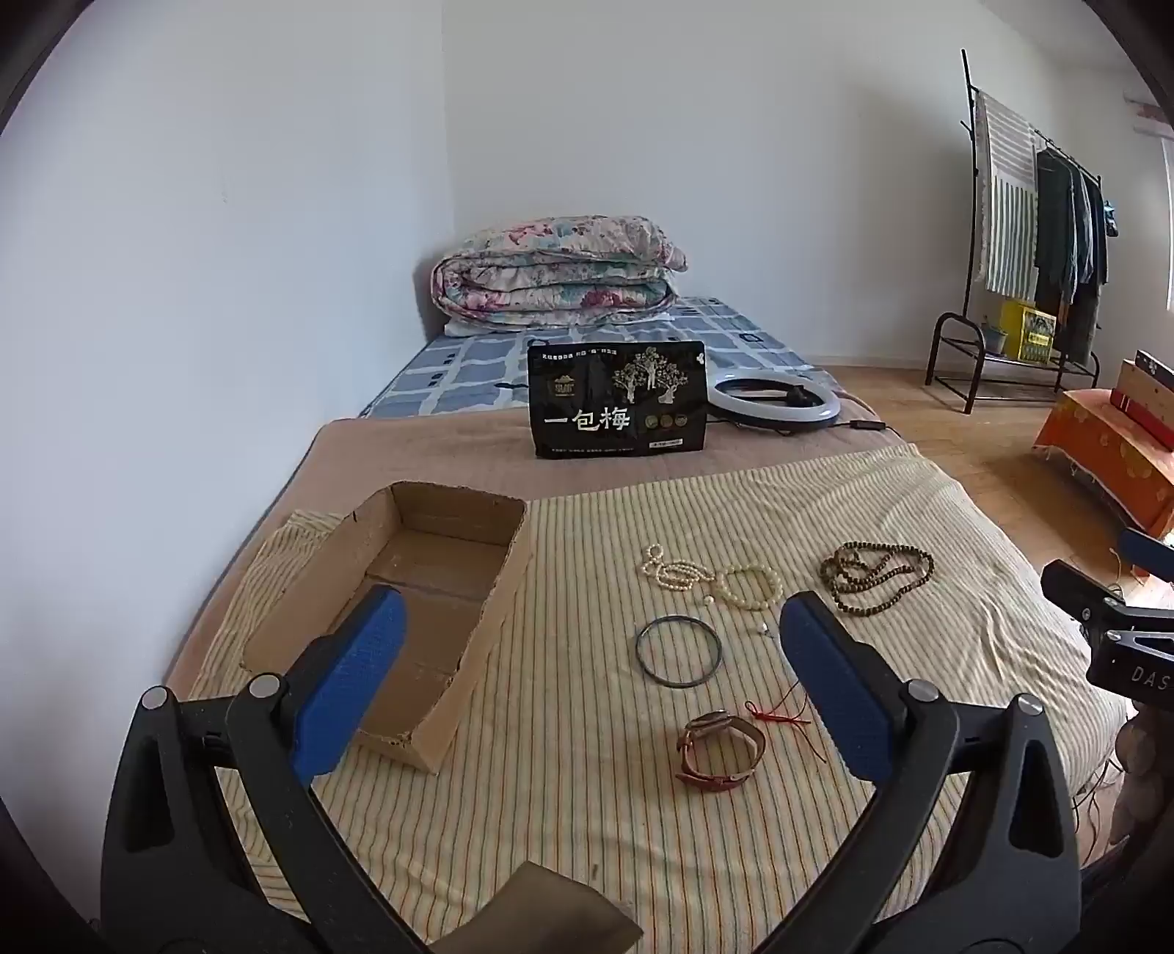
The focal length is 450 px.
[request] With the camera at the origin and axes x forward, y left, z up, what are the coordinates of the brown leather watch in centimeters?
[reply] (26.3, -8.3, -17.7)
